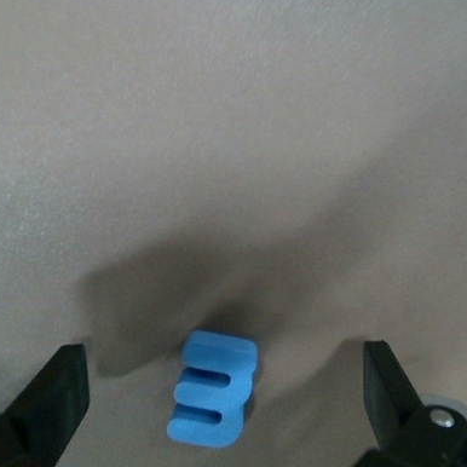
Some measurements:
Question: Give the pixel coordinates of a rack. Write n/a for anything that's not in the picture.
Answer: n/a

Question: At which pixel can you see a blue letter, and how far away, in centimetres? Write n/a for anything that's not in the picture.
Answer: [215, 388], 15 cm

